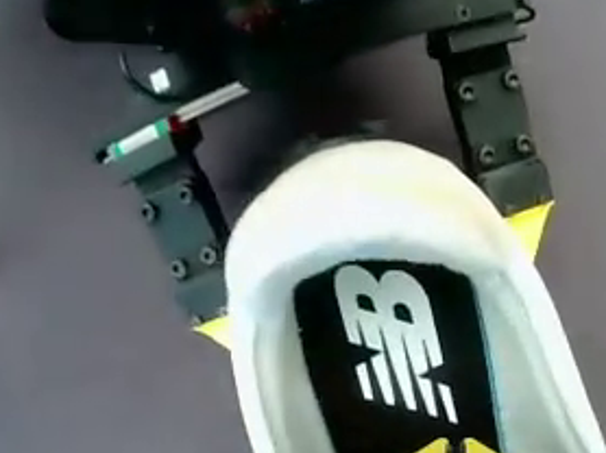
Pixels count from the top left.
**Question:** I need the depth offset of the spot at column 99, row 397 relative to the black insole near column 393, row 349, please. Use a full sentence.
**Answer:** The distance from the camera to the spot at column 99, row 397 minus the distance to the black insole near column 393, row 349 comes out to 6.7 cm.

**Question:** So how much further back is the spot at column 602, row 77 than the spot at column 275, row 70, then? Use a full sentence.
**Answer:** The depth of the spot at column 602, row 77 exceeds that of the spot at column 275, row 70 by 5.6 cm.

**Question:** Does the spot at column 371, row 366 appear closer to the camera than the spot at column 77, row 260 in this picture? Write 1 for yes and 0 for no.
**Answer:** 1

